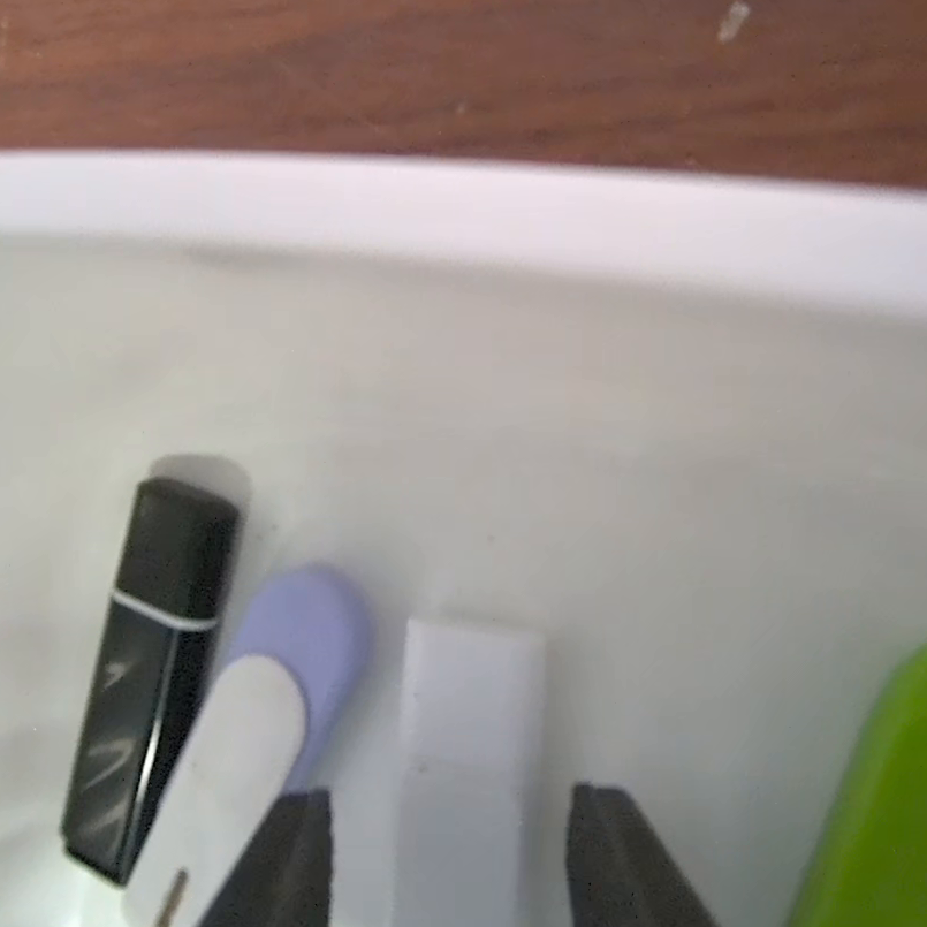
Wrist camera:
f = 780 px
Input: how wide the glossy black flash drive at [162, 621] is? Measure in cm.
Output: Close to 1.7 cm.
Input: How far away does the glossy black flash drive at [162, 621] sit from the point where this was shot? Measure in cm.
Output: Depth: 12.2 cm.
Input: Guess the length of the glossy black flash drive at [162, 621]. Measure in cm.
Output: It's 6.0 cm long.
